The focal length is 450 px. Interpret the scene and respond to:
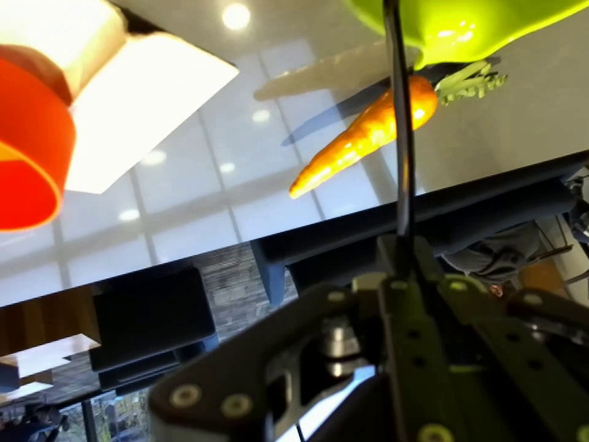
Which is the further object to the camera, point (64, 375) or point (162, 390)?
point (64, 375)

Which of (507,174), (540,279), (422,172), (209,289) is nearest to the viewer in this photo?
(422,172)

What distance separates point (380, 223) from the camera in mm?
1890

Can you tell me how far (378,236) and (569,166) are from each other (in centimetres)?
100.4

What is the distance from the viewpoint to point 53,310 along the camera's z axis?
2.286 metres

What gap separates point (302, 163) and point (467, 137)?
0.211 metres

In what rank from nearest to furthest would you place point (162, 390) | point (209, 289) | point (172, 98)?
point (162, 390) → point (172, 98) → point (209, 289)

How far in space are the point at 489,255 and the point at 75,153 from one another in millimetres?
2229

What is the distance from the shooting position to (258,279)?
4351mm

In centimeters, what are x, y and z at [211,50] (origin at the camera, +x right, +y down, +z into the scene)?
(-4.8, -10.0, 26.9)

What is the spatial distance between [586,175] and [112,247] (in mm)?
4380

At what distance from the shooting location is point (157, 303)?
2.866 meters

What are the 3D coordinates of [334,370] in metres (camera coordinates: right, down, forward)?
(0.011, 0.041, 0.122)

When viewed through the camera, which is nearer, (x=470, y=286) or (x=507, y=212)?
(x=470, y=286)

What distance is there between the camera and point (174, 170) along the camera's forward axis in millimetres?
376

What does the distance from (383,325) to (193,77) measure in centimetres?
22.5

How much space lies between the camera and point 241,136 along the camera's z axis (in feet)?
1.188

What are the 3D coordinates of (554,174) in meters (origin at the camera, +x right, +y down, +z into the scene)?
(1.250, -0.226, 2.082)

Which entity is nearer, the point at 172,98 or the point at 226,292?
the point at 172,98

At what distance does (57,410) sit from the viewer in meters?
5.764

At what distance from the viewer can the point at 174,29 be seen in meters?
0.246

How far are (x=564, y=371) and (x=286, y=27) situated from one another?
9.55 inches

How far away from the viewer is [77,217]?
394 mm
